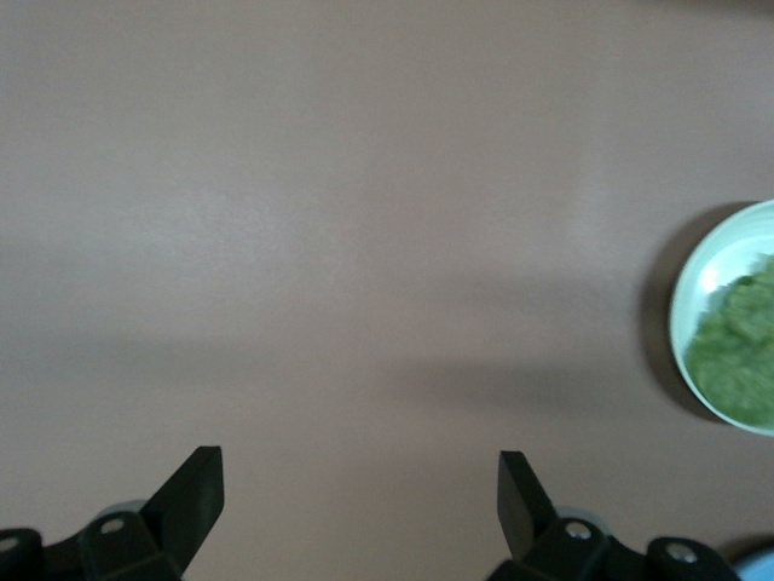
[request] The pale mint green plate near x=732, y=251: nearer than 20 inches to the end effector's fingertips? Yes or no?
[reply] yes
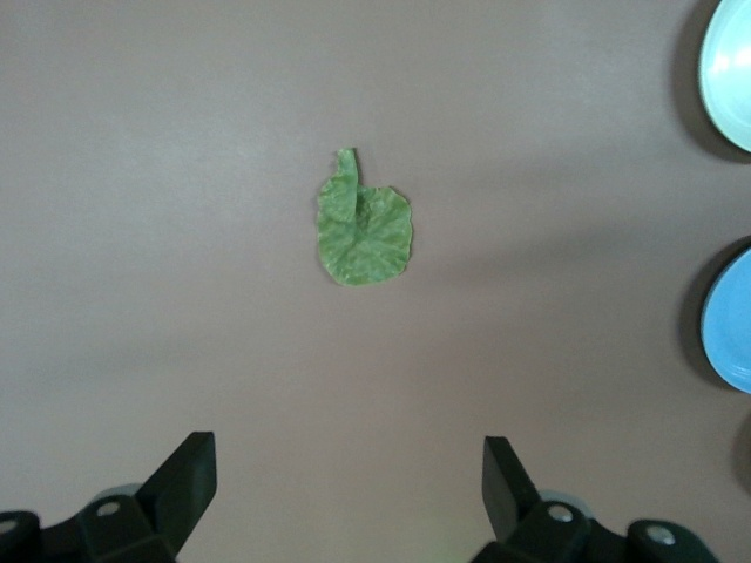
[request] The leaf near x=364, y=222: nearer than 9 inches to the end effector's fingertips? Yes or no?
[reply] no
